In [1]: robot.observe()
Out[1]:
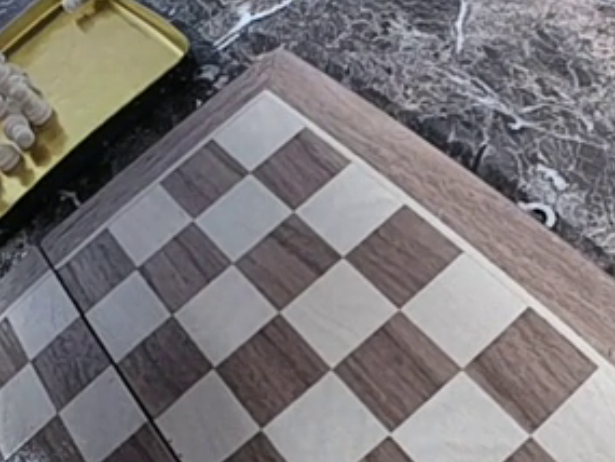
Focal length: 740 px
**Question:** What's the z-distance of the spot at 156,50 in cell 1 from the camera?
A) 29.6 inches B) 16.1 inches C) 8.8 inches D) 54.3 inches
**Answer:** B) 16.1 inches

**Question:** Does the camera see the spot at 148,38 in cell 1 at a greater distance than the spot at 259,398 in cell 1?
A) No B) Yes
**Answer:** B) Yes

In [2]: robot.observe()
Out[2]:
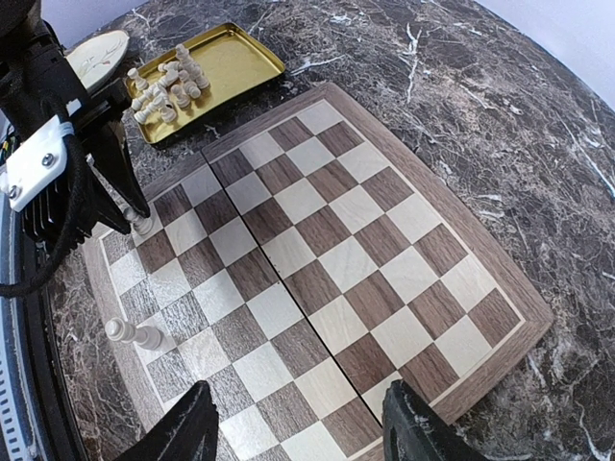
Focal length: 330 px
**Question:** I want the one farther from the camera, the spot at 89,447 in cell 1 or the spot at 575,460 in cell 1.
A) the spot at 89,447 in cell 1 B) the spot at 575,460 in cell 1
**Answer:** A) the spot at 89,447 in cell 1

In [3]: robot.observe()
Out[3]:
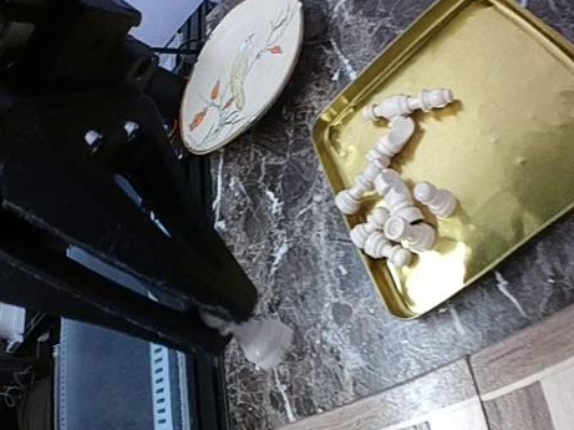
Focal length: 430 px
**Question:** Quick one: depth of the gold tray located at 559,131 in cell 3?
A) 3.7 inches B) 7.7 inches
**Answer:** B) 7.7 inches

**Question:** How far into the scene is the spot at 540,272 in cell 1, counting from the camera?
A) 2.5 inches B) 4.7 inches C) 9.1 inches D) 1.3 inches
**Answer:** C) 9.1 inches

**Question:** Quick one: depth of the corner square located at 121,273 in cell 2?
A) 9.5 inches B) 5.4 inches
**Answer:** A) 9.5 inches

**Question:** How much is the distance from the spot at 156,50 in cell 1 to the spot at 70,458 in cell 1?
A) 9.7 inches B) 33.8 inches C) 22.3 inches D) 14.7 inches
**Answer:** A) 9.7 inches

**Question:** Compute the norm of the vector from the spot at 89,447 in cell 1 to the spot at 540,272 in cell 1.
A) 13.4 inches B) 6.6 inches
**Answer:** B) 6.6 inches

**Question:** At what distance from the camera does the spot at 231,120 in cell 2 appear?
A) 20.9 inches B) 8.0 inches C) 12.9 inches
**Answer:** C) 12.9 inches

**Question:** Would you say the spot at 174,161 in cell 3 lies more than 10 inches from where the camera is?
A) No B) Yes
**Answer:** A) No

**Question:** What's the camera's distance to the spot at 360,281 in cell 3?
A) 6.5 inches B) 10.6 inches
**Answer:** B) 10.6 inches

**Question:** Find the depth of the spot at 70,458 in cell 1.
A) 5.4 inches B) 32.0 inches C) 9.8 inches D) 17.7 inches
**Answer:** C) 9.8 inches

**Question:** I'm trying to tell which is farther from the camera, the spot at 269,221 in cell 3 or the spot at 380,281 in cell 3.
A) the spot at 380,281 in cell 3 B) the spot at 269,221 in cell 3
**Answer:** B) the spot at 269,221 in cell 3

